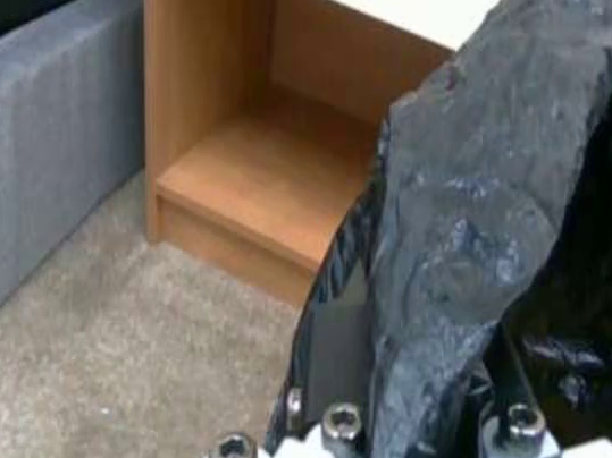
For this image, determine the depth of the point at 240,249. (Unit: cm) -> 65.1 centimeters
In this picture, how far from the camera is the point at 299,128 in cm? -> 78.9 centimeters
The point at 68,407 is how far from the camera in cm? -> 51.2 centimeters
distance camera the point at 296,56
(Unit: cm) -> 85.5 centimeters
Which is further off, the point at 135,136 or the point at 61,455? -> the point at 135,136
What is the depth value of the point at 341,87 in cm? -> 84.5 centimeters
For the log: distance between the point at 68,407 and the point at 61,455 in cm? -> 4.0 centimeters
